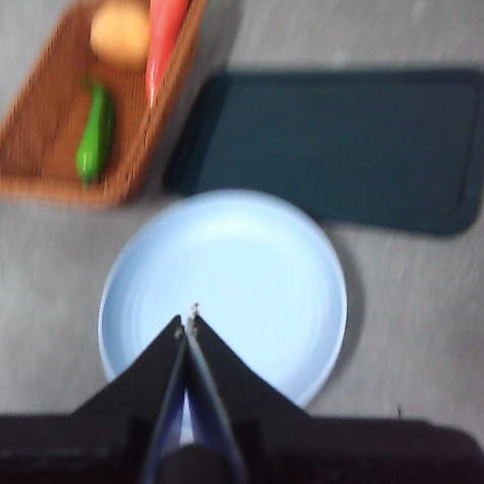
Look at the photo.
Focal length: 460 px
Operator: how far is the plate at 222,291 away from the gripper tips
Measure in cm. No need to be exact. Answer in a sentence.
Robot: The plate at 222,291 lies roughly 26 cm from the fingertips.
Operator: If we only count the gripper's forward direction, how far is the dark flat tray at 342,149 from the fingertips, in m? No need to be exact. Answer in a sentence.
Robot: In the pointing direction, the distance still to close between the jaws and the dark flat tray at 342,149 is 0.29 m.
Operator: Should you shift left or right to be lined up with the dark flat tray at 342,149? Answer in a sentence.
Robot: To grasp the dark flat tray at 342,149, the jaws have to slide right.
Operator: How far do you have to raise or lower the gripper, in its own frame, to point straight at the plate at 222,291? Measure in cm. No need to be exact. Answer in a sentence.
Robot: For the arm to point straight at the plate at 222,291, its up/down shift in the gripper frame is 11 cm down.
